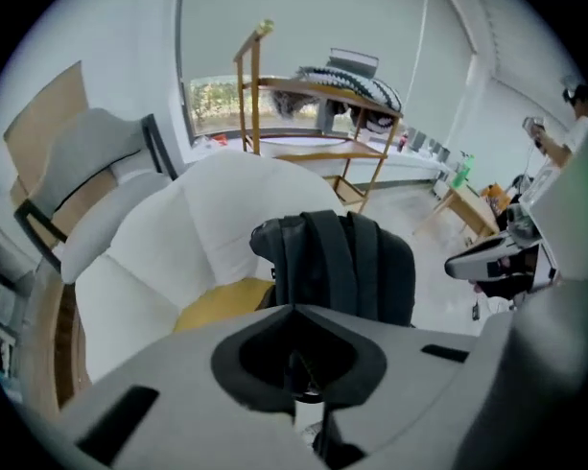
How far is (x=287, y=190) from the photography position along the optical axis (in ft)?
1.301

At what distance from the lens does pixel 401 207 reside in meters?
1.226

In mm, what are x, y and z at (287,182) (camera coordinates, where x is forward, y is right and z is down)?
(395, -19, -148)

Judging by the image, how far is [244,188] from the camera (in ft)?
1.160

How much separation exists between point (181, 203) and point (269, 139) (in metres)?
0.520

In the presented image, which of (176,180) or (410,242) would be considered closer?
(176,180)

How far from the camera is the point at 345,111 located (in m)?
0.653

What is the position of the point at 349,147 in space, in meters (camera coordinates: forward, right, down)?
(0.663, 0.291, -0.458)

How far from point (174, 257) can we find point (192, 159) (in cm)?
51.5

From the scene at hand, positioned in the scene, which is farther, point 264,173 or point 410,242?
point 410,242

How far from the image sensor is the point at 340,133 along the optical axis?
997 millimetres

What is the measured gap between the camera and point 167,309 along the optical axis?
0.954ft

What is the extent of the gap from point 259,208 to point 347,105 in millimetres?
837

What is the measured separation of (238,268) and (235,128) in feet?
2.840

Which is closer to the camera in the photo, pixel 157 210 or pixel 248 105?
pixel 157 210

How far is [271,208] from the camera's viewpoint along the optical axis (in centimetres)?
39.0

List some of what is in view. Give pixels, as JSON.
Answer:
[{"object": "grey padded chair", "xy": [90, 173]}, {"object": "wooden shelf rack", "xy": [312, 95]}]

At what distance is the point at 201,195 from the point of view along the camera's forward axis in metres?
0.316
